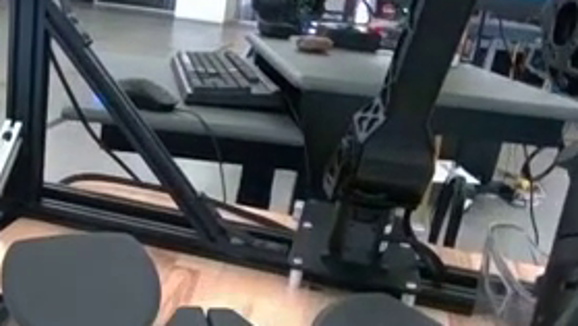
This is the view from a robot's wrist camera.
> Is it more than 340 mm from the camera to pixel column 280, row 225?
Yes
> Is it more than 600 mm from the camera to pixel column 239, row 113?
Yes
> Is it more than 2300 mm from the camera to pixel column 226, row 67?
No
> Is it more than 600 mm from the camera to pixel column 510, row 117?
Yes
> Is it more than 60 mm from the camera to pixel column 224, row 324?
Yes
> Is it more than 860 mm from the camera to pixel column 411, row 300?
No
